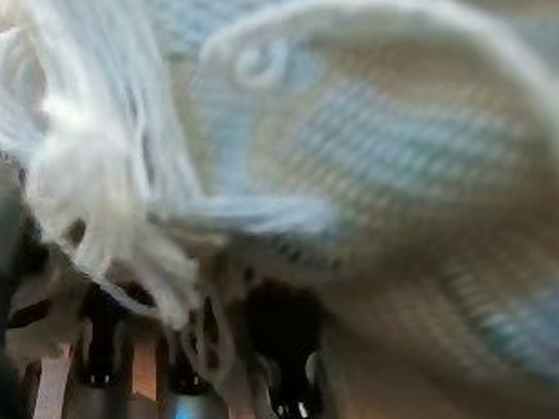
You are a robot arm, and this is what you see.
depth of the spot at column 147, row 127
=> roughly 8.2 centimetres
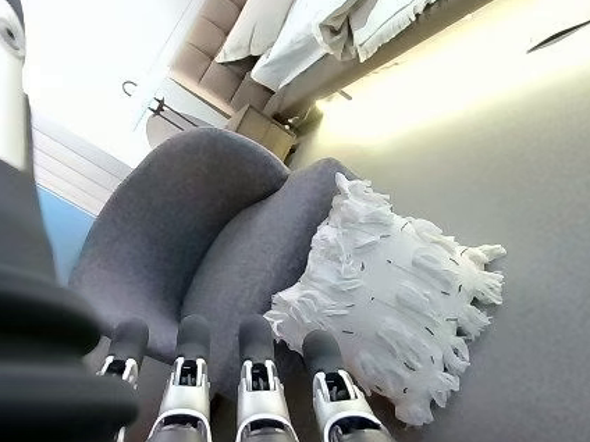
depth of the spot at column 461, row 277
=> roughly 95.9 centimetres
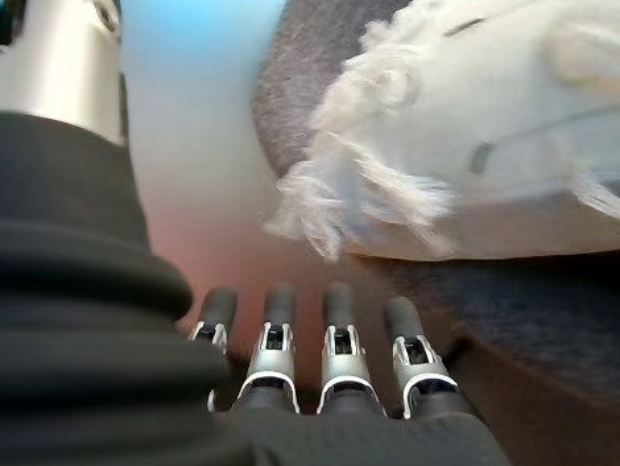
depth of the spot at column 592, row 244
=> roughly 24.5 centimetres
